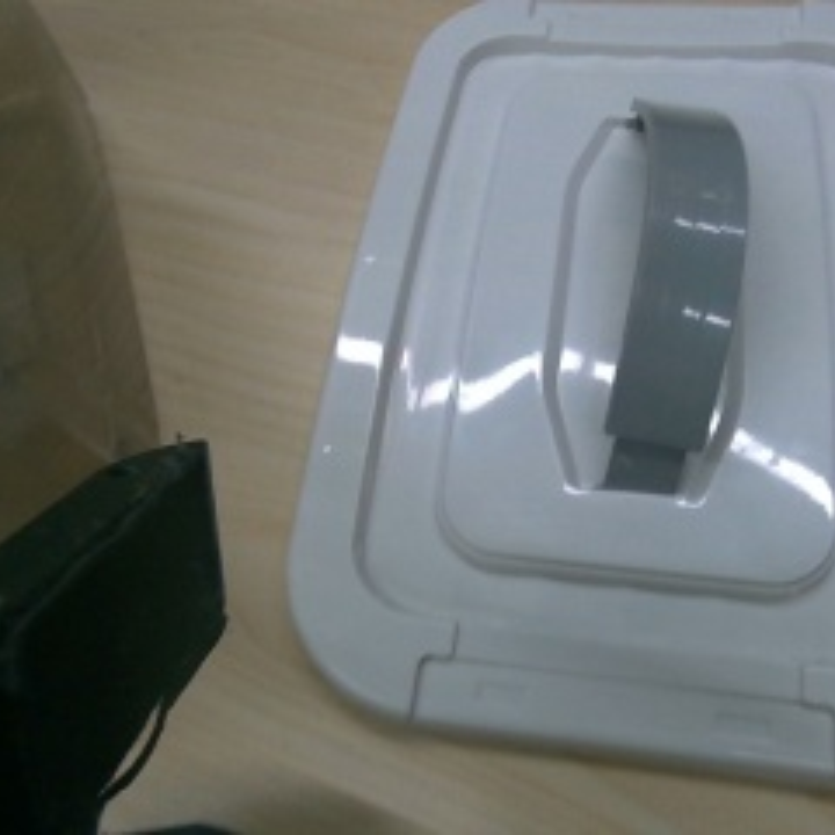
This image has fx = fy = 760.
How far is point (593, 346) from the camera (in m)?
0.212
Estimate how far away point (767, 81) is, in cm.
25.1
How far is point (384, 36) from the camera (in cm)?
28.2
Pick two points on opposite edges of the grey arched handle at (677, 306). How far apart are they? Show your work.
Physical size ≈ 10.4 cm
Endpoints: (661, 493), (695, 108)
Size in the image = √((695 - 661)² + (493 - 108)²) = 386 px
